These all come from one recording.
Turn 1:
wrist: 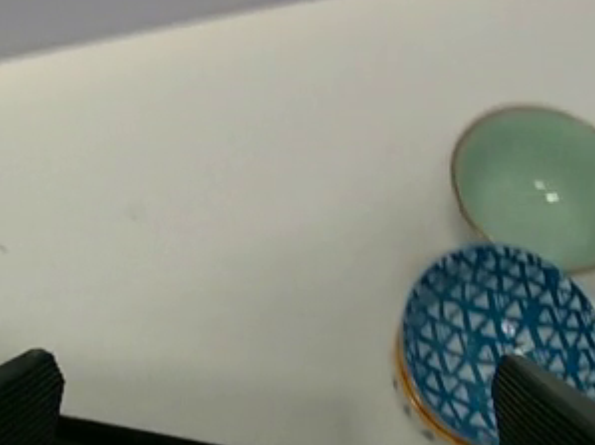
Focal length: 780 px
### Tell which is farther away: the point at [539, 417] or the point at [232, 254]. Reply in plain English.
For the point at [539, 417] versus the point at [232, 254], the deeper object is the point at [232, 254].

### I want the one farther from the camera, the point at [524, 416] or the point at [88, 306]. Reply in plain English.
When the point at [524, 416] and the point at [88, 306] are compared by camera distance, the farther is the point at [88, 306].

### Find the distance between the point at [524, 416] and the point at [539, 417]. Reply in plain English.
The real-world distance between the point at [524, 416] and the point at [539, 417] is approximately 0.009 meters.

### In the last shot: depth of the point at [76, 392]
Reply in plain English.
The point at [76, 392] is at a depth of 0.445 meters.

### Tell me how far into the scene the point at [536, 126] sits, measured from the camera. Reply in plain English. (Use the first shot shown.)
Along the camera's viewing axis, the point at [536, 126] is 0.507 meters out.

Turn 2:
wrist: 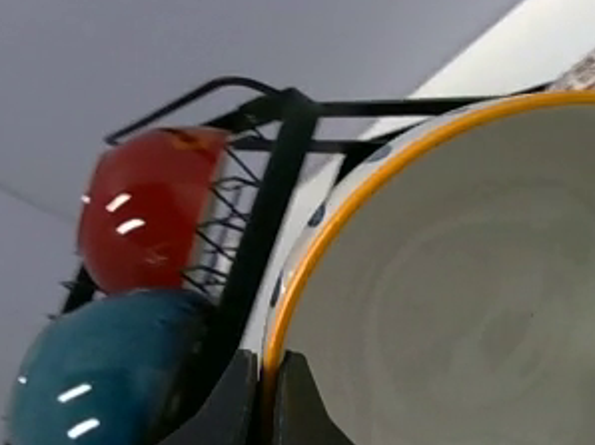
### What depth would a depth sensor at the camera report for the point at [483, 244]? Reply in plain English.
Measured from the camera, the point at [483, 244] is 0.186 meters away.

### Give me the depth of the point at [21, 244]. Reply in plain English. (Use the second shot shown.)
Along the camera's viewing axis, the point at [21, 244] is 0.650 meters out.

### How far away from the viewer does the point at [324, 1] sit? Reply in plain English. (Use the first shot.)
The point at [324, 1] is at a depth of 0.615 meters.

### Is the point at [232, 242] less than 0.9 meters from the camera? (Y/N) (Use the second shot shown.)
Y.

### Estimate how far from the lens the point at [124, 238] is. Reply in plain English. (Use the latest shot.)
The point at [124, 238] is at a depth of 0.394 meters.

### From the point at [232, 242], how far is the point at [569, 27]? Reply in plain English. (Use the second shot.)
The distance separating the point at [232, 242] and the point at [569, 27] is roughly 0.266 meters.

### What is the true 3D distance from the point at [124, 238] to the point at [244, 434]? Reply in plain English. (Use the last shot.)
The straight-line distance between the point at [124, 238] and the point at [244, 434] is 0.305 meters.

